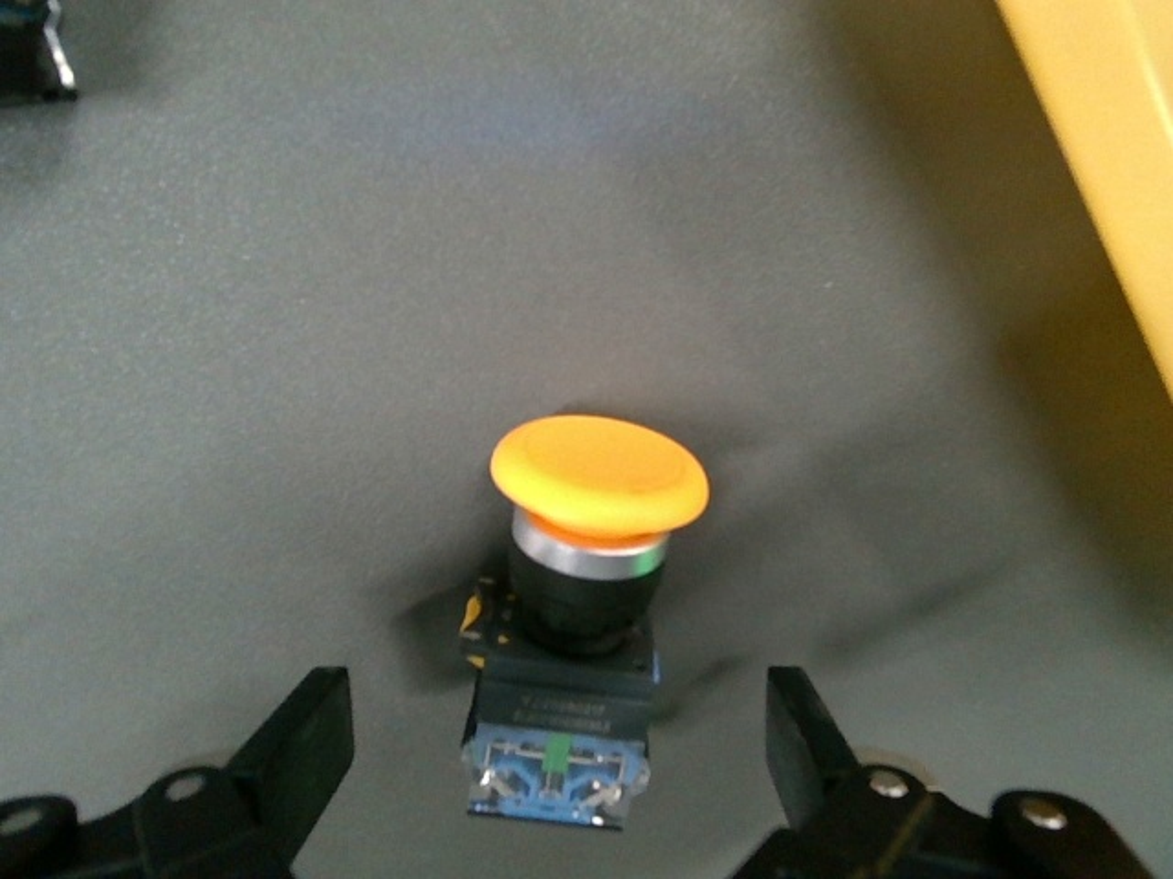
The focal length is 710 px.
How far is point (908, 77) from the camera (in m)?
0.125
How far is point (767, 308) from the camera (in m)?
0.139
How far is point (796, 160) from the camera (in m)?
0.130
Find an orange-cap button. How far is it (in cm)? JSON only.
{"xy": [600, 477], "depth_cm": 12.3}
